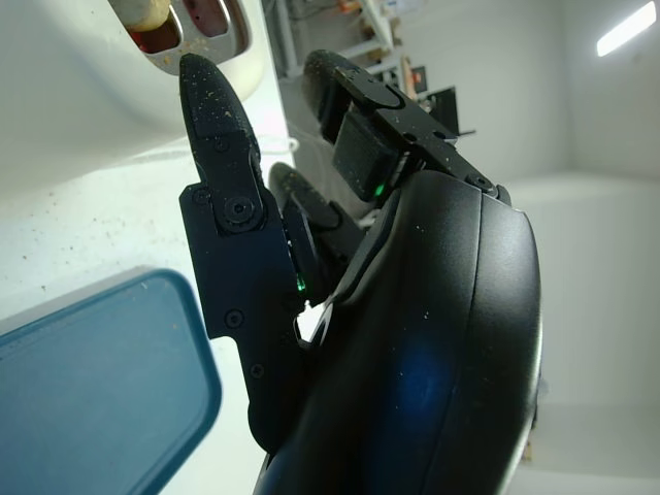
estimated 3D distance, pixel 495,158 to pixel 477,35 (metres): 1.21
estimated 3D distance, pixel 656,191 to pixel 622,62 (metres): 1.08
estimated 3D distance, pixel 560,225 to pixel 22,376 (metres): 3.26
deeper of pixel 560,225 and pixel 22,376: pixel 560,225
